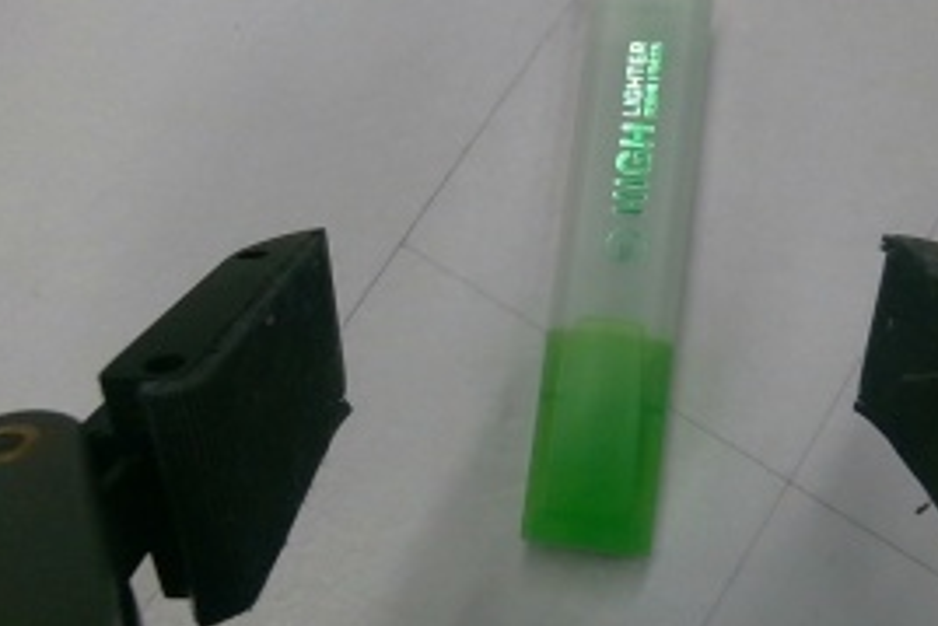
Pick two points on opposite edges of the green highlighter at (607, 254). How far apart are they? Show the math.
True size ≈ 2.5 cm
Edge pixels: (561, 248), (686, 265)
Apparent size = sqrt((686 - 561)^2 + (265 - 248)^2) = 126 px
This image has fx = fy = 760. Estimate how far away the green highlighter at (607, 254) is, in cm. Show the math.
Distance = focal length * true size / apparent size = 760 * 2.5 / 126 = 15.1 cm
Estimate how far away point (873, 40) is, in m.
0.16
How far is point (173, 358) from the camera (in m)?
0.08
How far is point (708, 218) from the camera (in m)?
0.16
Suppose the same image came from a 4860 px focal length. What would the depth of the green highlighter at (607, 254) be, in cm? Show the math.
Distance = focal length * true size / apparent size = 4860 * 2.5 / 126 = 96.4 cm
